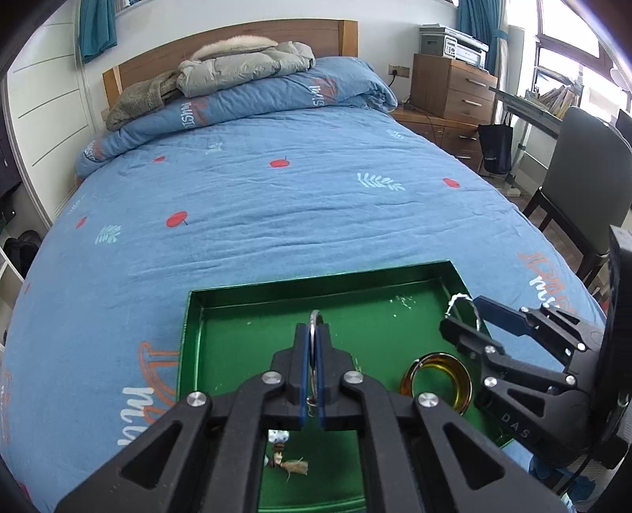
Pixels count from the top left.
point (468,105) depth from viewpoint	1070 millimeters
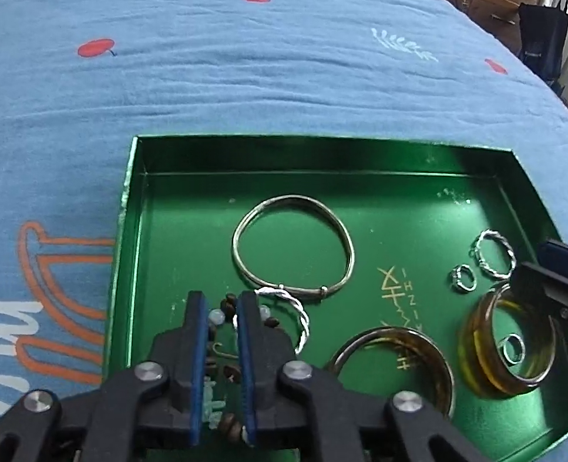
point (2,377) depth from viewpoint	134 millimeters
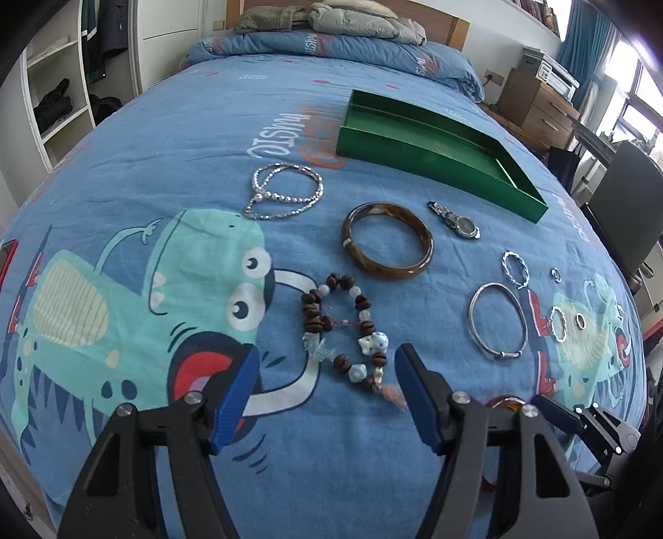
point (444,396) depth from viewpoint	76 millimeters
